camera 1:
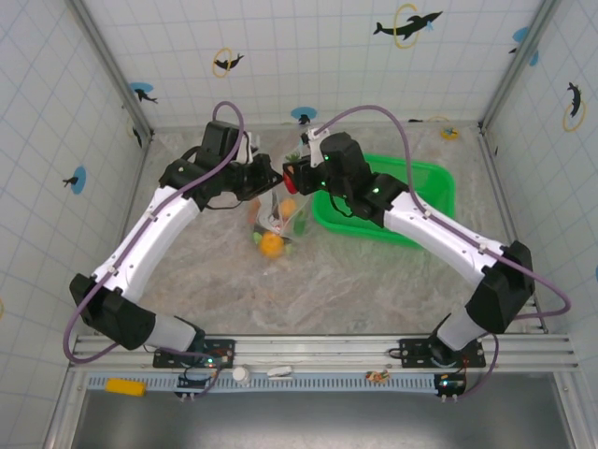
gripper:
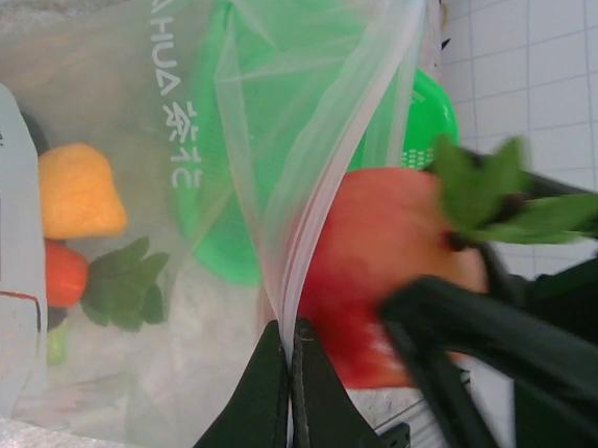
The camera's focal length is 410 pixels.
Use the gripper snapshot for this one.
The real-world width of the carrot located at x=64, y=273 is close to 1 in.
